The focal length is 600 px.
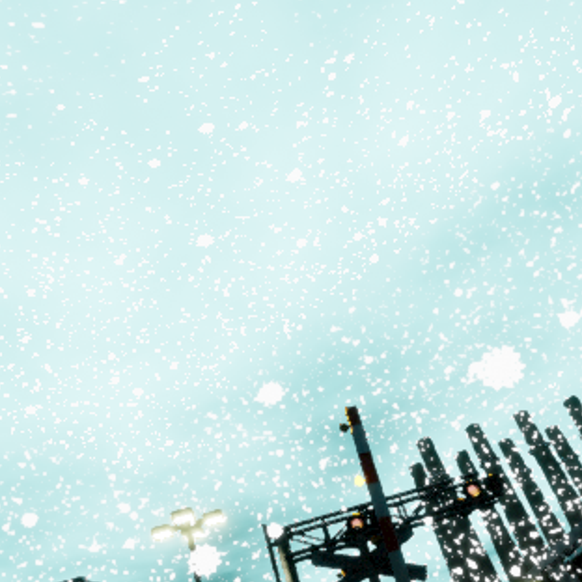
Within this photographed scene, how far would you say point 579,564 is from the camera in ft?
131

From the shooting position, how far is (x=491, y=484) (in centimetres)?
1961

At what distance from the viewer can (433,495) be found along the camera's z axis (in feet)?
67.6

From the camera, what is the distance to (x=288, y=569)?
1859 centimetres

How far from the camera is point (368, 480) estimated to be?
34.9 feet

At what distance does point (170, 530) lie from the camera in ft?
63.3
